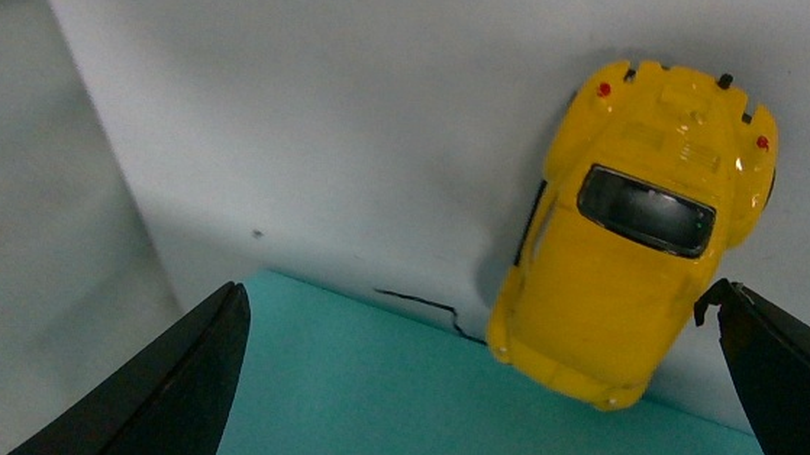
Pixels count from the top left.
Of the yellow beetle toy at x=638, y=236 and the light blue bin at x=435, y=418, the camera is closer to the yellow beetle toy.
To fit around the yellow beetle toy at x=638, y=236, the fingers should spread 3.8 cm.
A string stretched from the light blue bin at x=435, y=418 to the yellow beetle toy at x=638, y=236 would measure 9.7 cm.
